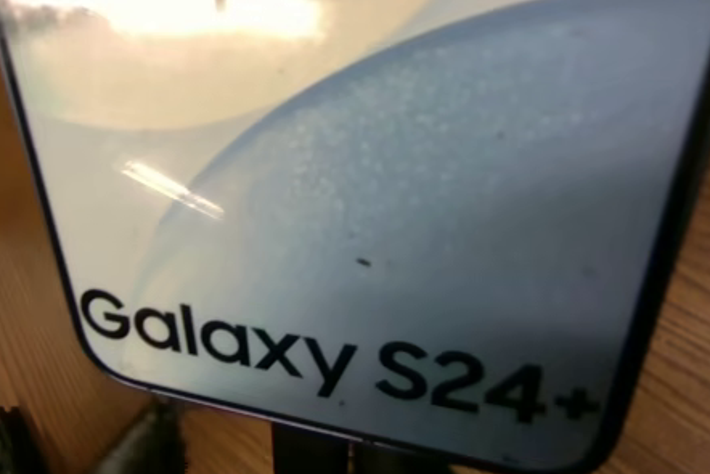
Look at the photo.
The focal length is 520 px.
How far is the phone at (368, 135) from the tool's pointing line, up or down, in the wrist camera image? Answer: up: 0.057 m
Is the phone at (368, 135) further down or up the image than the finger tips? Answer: up
